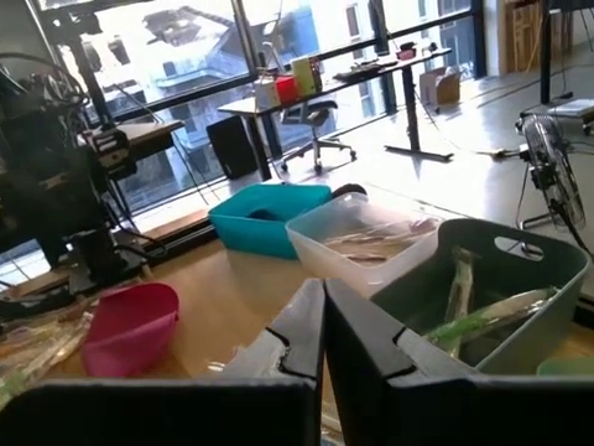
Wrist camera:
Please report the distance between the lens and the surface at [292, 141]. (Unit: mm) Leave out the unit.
3810

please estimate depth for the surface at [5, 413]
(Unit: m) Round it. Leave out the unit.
0.03

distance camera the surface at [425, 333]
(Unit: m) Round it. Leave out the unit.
0.39

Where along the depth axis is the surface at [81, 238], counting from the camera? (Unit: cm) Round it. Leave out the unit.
63

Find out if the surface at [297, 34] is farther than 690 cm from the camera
Nope.

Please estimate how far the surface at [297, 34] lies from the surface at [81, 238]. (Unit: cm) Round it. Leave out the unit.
369

